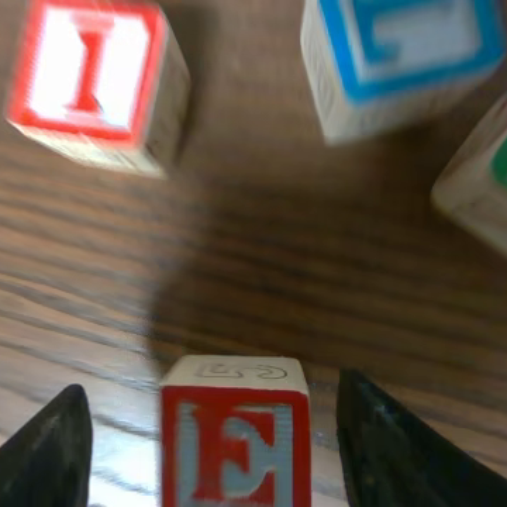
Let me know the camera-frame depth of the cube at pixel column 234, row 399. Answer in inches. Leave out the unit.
3.4
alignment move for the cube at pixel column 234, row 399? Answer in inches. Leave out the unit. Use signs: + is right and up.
[0.3, 0.4]
